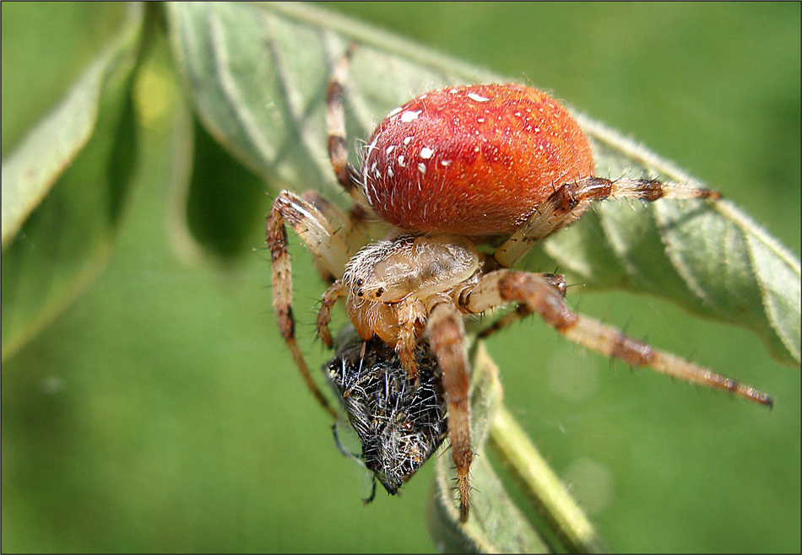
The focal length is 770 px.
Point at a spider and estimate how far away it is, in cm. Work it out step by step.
Pixel: (459, 234)
Opposite edges: (273, 207), (770, 399)
Span in the image = √((770 - 273)² + (399 - 207)²) = 533 px
True span ≈ 2.6 cm
Distance from the camera = focal length · true span / span in the image = 770 · 2.6 / 533 = 3.8 cm
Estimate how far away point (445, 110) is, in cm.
3.7
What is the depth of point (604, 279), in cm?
4.1
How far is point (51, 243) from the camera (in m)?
0.045
